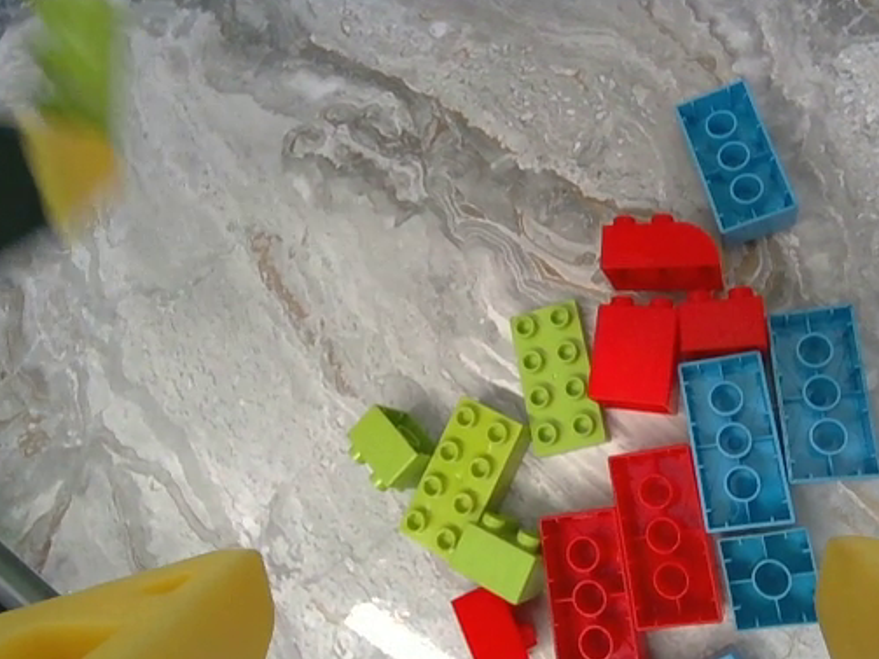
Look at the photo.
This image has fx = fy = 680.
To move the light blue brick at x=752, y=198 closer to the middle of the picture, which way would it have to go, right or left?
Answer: left
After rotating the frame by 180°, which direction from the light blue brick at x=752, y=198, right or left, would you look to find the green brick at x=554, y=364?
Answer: right
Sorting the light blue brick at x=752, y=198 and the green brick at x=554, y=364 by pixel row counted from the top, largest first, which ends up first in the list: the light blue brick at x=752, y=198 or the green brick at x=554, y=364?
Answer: the green brick
